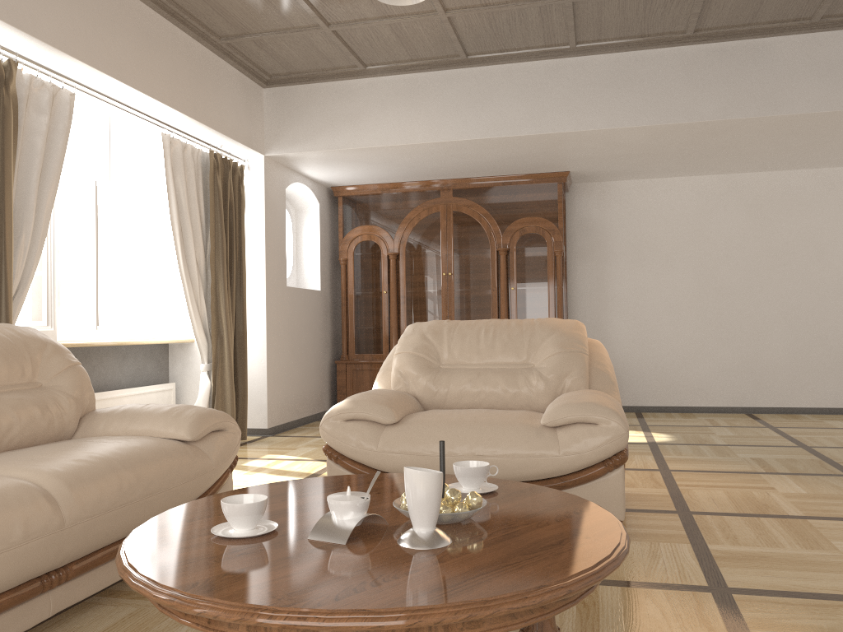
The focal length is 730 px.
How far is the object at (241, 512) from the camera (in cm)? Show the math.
Opposite edges: (221, 504), (266, 504)
Real span ~ 10.5 cm
Apparent span = 266 - 221 = 45 px
Distance = focal length * real span / apparent span = 730 * 10.5 / 45 = 170.3 cm
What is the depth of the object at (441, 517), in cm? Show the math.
Opposite edges: (392, 505), (486, 507)
Real span ~ 22.7 cm
Apparent span = sqrt((486 - 392)**2 + (507 - 505)**2) = 94 px
Distance = focal length * real span / apparent span = 730 * 22.7 / 94 = 176.3 cm
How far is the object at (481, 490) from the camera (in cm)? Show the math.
Opposite edges: (448, 487), (498, 487)
Real span ~ 14.2 cm
Apparent span = 498 - 448 = 50 px
Distance = focal length * real span / apparent span = 730 * 14.2 / 50 = 207.3 cm
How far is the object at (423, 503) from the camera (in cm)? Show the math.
Opposite edges: (429, 468), (422, 550)
Real span ~ 17.6 cm
Apparent span = sqrt((429 - 422)**2 + (550 - 468)**2) = 82 px
Distance = focal length * real span / apparent span = 730 * 17.6 / 82 = 156.7 cm
